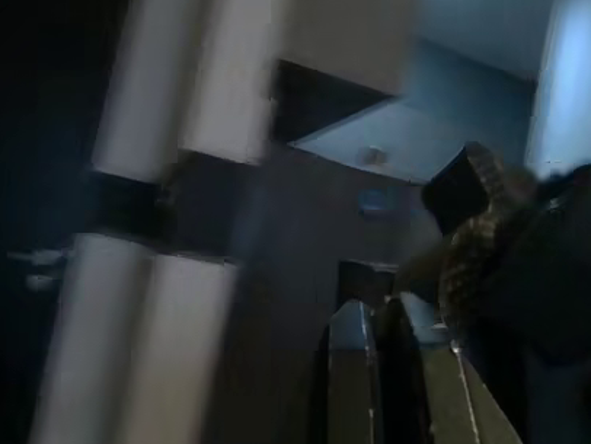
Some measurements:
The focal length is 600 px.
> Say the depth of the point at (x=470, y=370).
Roughly 79 millimeters
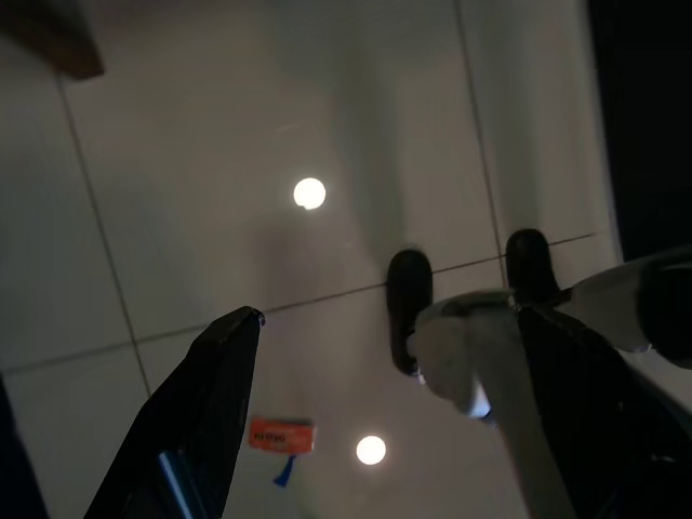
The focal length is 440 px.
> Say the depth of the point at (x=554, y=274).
Roughly 718 millimeters
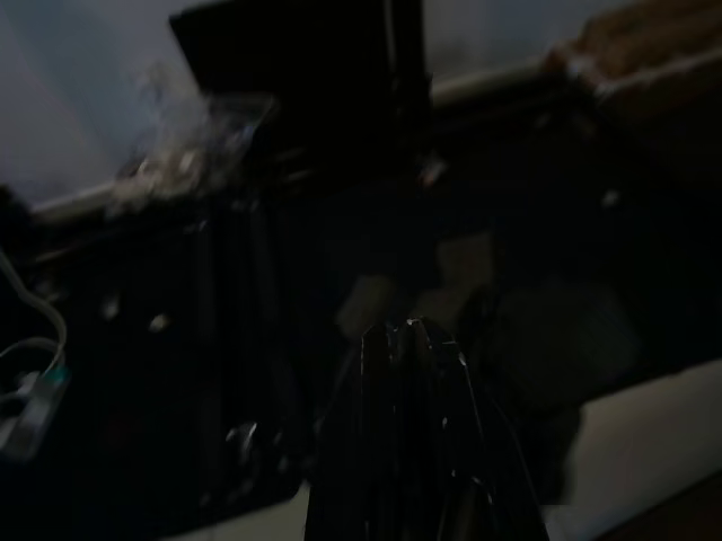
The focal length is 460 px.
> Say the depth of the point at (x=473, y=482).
Roughly 65 millimeters
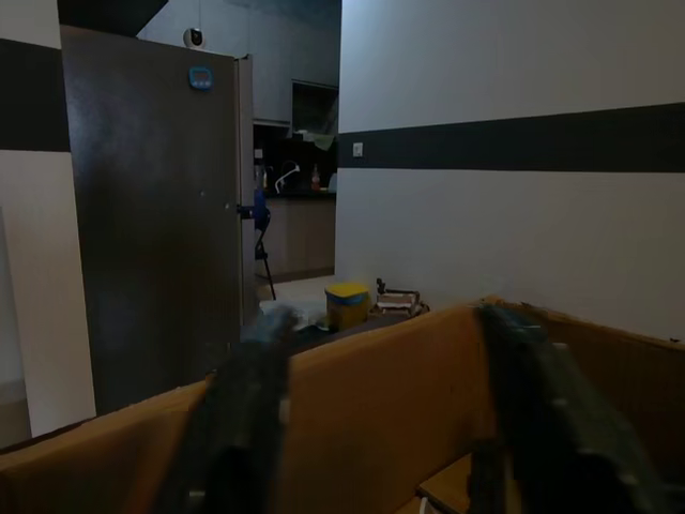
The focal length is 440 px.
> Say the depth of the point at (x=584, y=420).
Roughly 68 millimeters
